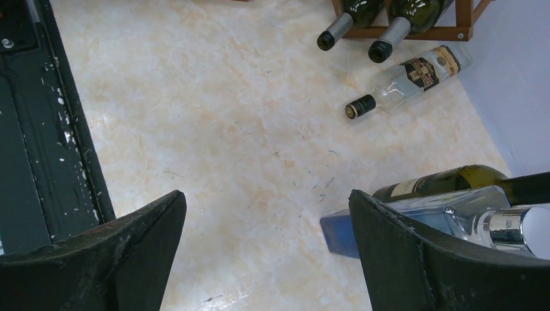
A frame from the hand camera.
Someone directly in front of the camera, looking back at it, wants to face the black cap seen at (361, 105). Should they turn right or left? left
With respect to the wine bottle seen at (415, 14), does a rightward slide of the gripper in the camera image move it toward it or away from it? toward it
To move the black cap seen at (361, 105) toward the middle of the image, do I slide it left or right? left
